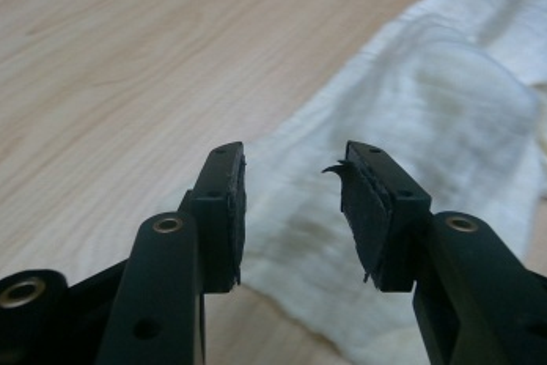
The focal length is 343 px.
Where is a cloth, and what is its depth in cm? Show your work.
Position in the image: (423, 145)
Edges: (342, 68), (524, 255)
Size in pixels = √((524 − 342)² + (255 − 68)²) = 261 px
Physical size ≈ 12.4 cm
Depth = focal length × physical size / size in pixels = 343 × 12.4 / 261 = 16.3 cm
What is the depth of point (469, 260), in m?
0.062
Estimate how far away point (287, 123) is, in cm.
17.4
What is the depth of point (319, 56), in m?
0.193
